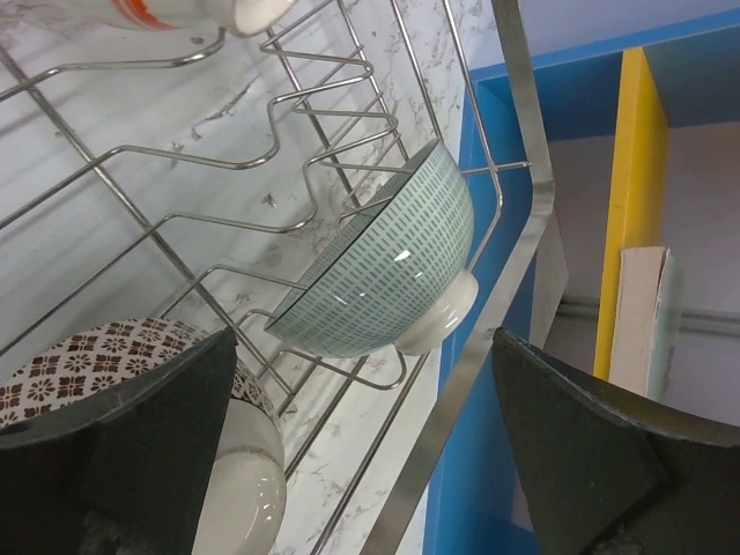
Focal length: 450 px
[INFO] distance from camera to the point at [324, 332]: 16.7 cm.
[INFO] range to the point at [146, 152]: 20.1 cm.
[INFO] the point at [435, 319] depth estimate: 18.4 cm.
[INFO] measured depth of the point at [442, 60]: 38.4 cm.
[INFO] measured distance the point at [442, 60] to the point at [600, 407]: 36.7 cm.
